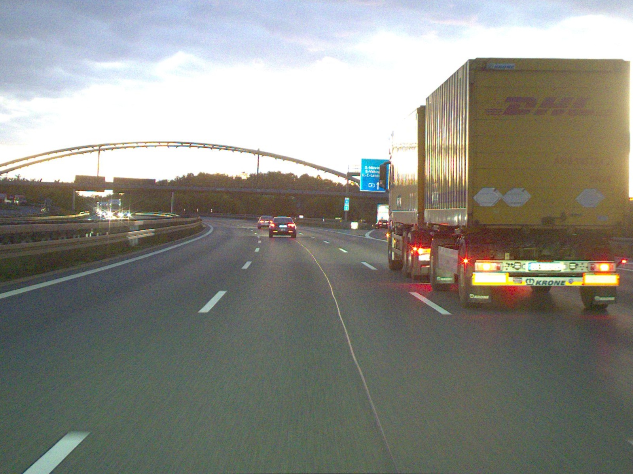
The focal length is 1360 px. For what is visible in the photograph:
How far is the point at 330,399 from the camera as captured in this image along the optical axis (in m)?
11.1

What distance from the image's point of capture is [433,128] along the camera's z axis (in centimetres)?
2875

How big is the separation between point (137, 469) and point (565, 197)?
1305 centimetres

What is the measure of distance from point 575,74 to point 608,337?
16.1 feet

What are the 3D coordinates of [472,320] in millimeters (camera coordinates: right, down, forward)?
(2181, 1162, 18988)

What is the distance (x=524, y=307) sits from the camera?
21.8 m

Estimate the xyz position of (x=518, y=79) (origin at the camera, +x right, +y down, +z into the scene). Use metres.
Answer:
(2.98, -2.31, 19.95)

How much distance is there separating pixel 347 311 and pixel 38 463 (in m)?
12.7

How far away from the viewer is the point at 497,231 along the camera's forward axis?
20.9 metres

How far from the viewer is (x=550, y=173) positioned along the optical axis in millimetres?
20010

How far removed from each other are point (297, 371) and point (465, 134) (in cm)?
1106

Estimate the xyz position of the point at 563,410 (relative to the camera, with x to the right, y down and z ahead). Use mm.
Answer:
(1883, 1319, 10316)

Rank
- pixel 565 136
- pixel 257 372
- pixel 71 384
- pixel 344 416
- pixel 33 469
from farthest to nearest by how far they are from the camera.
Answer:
pixel 565 136 > pixel 257 372 > pixel 71 384 > pixel 344 416 > pixel 33 469

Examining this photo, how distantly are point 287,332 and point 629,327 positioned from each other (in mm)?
4631

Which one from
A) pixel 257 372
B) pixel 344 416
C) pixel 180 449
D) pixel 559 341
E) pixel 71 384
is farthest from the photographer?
pixel 559 341

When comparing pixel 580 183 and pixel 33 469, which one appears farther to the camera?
pixel 580 183

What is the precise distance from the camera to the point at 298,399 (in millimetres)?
11044

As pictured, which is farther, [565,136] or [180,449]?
[565,136]

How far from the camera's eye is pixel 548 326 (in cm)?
1831

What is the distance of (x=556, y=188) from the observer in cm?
2003

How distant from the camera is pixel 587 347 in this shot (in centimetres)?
1554

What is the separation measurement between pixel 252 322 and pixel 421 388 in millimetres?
7188

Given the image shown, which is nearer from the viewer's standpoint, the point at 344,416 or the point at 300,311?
the point at 344,416
